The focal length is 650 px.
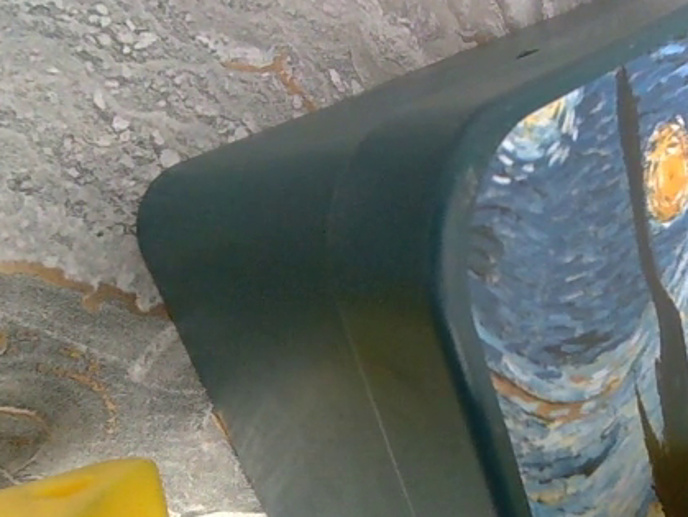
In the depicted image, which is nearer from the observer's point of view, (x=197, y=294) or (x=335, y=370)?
(x=335, y=370)

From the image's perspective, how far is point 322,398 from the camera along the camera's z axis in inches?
3.15

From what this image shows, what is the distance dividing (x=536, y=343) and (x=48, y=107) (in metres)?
0.08

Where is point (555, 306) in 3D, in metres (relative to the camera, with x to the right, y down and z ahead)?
(0.021, 0.005, 0.062)

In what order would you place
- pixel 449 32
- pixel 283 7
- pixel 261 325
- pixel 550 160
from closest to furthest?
pixel 550 160, pixel 261 325, pixel 283 7, pixel 449 32

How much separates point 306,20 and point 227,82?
2.2 centimetres

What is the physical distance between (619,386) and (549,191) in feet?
0.09

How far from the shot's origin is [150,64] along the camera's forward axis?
11.1cm

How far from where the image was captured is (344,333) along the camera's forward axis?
0.07m

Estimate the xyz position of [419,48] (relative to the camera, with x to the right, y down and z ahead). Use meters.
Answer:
(0.018, -0.049, 0.147)

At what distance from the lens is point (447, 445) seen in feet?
0.20

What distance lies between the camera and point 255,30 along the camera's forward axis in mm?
122

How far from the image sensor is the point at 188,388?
0.12 metres

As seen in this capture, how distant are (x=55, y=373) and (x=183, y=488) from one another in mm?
32

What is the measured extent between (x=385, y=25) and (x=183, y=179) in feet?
0.21

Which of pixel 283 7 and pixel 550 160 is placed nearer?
pixel 550 160

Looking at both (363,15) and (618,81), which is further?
(363,15)

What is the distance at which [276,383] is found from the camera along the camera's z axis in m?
0.09

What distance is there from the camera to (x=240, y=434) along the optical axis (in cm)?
11.5

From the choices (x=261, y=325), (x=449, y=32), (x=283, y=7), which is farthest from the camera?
(x=449, y=32)

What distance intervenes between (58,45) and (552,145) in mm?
80

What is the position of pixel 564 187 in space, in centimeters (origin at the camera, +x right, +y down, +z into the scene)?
(2.2, -0.7, 6.1)

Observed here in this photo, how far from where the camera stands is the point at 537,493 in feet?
0.20
